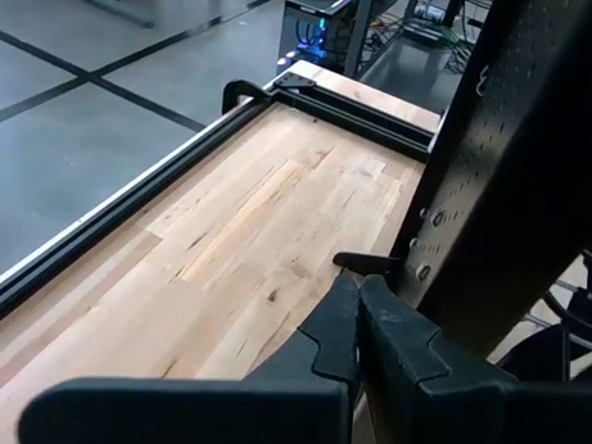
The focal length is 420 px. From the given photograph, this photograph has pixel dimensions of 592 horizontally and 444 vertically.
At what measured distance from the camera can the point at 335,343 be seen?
69mm

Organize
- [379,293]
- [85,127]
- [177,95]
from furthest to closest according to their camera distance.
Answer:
[177,95]
[85,127]
[379,293]

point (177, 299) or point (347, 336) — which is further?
point (177, 299)

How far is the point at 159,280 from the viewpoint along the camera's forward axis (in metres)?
0.465

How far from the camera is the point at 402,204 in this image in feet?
1.995

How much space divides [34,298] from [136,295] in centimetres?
9.7

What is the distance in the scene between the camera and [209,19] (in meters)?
2.955

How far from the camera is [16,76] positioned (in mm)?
2149

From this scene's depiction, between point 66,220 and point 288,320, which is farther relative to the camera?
point 66,220

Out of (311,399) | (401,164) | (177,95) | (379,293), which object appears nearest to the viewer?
(311,399)

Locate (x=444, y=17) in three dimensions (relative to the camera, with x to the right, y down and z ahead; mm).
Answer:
(1077, -1480, 2937)

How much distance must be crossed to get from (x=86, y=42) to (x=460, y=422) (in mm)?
2914

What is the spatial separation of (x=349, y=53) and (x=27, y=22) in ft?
6.341

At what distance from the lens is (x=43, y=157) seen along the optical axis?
5.850 ft

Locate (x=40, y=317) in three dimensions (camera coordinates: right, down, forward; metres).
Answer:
(-0.248, 0.093, 0.418)

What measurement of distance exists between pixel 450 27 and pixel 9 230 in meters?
2.893

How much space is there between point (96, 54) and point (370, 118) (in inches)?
86.69

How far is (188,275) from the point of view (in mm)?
474

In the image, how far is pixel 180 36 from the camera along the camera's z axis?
2710 millimetres

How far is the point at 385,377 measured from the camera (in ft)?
0.245

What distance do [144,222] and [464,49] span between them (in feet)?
9.498

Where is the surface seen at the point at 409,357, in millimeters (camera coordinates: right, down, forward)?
(18, 21, 64)

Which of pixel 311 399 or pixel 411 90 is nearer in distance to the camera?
pixel 311 399
